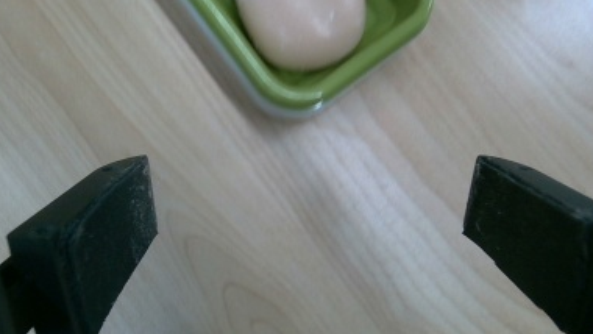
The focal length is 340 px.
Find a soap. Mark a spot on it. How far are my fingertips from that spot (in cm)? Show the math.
Where the fingertips would meet: pixel (318, 178), depth ≈ 11.2 cm
Soap: pixel (298, 14), depth ≈ 14.4 cm
Ahead = object depth − fingertip depth = 14.4 − 11.2 = 3.2 cm
Right of the fingertips ≈ -0.6 cm
Down from the fingertips ≈ -6.8 cm
Distance = √(ahead² + right² + down²) = √(3.2² + (-0.6)² + (-6.8)²) = 7.5 cm
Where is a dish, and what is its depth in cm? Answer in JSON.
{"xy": [398, 25], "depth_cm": 14.7}
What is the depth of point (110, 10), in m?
0.168
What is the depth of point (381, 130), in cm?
17.7
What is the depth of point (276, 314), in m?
0.163
